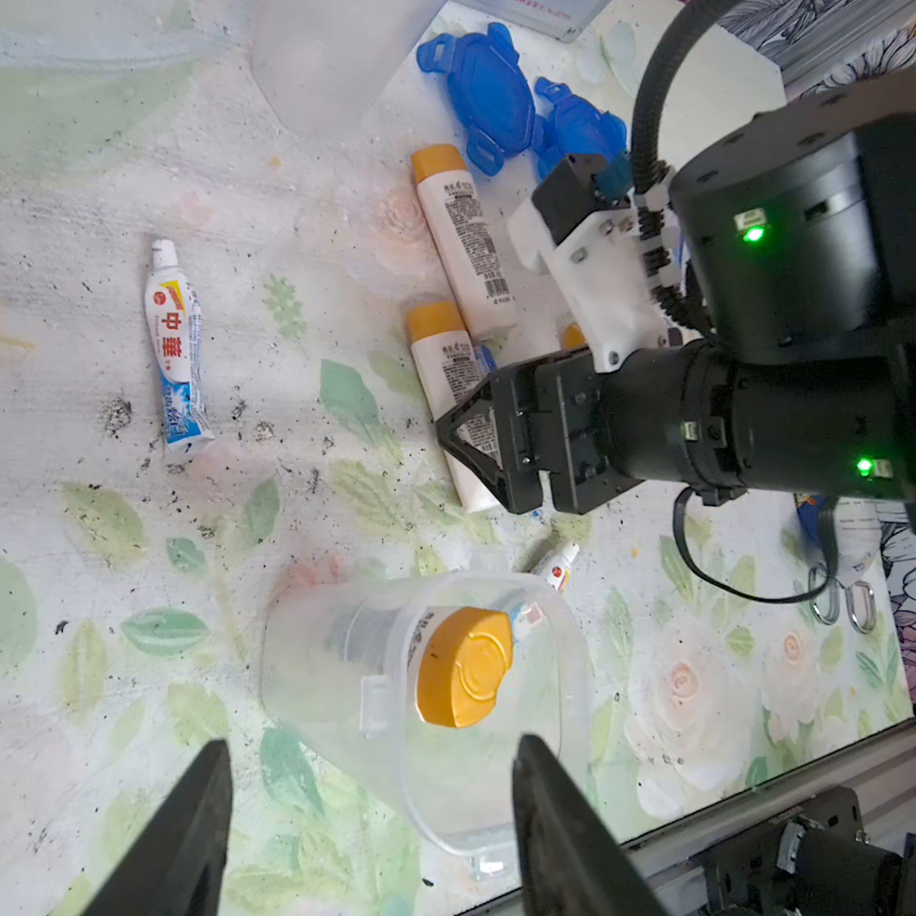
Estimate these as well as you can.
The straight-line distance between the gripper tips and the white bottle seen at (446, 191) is 341mm.
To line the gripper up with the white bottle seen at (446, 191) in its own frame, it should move 42mm right and 57mm up.
